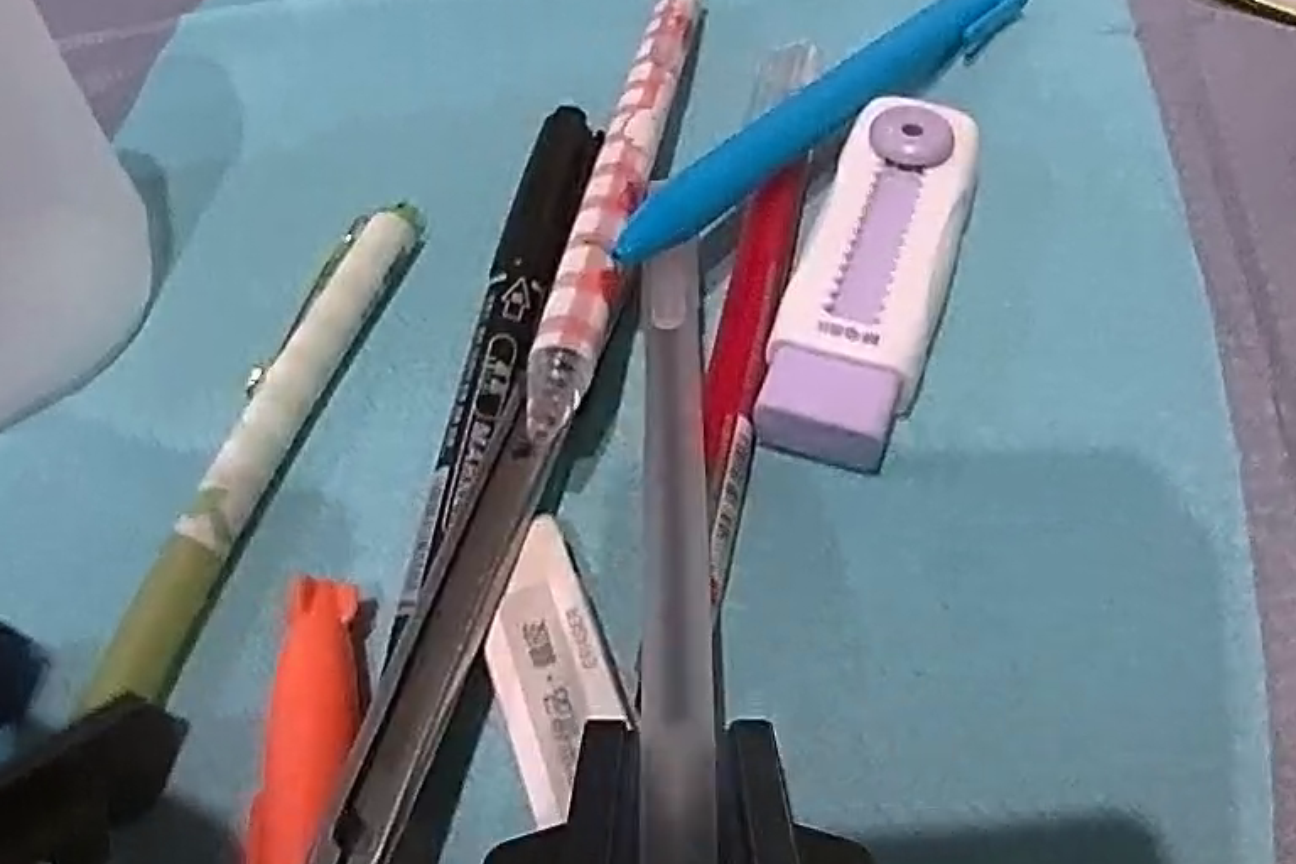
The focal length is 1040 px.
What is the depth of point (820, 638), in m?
0.147
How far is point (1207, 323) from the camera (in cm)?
16.9
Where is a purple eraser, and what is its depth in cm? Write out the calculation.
Location: (817, 407)
Endpoints: (761, 389), (891, 425)
Size in pixels = sqrt((891 - 761)^2 + (425 - 389)^2) = 135 px
True size: about 2.0 cm
Distance from the camera = focal length * true size / size in pixels = 1040 * 2.0 / 135 = 15.4 cm
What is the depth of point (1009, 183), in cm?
18.9
